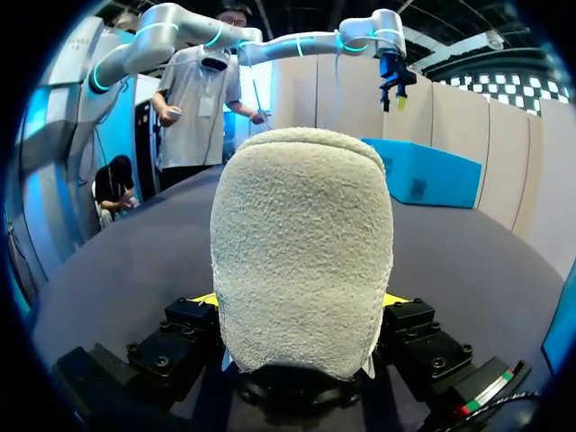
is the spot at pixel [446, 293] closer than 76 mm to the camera No
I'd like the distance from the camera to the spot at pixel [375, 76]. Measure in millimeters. 1366 mm
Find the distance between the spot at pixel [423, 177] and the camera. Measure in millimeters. 359 mm
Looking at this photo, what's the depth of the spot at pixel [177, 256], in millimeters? 189 mm
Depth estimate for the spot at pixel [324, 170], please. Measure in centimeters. 4.9 cm
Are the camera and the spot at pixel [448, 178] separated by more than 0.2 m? Yes
